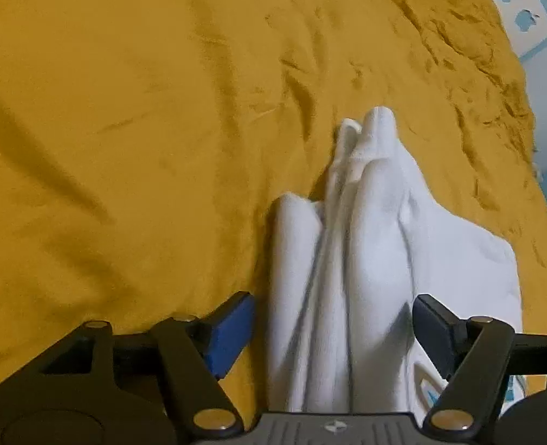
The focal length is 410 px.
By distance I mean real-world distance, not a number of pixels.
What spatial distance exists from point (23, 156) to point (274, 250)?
0.337 feet

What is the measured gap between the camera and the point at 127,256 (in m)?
0.118

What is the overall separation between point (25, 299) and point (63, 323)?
1.2cm

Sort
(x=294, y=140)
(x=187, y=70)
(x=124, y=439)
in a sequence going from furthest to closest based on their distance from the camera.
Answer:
(x=294, y=140) → (x=187, y=70) → (x=124, y=439)

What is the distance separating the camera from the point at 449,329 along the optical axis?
4.15 inches

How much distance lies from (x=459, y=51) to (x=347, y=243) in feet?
3.263

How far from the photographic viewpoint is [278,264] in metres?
0.158

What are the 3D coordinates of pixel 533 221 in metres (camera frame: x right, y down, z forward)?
(0.496, 0.002, 0.659)

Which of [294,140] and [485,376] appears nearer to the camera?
[485,376]

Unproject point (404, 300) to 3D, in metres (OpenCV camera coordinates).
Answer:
(0.049, 0.030, 0.146)

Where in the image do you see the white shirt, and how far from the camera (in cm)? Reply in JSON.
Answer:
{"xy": [376, 256], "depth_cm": 15.0}

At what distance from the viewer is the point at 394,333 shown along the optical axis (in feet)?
0.448

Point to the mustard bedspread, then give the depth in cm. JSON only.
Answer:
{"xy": [89, 88], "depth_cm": 12.8}

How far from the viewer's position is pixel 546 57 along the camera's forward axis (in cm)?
146.0

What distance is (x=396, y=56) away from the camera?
45.2 cm

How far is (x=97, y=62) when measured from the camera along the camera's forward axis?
13.5 centimetres

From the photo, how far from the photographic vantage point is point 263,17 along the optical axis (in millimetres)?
245

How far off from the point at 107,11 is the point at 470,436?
188 millimetres
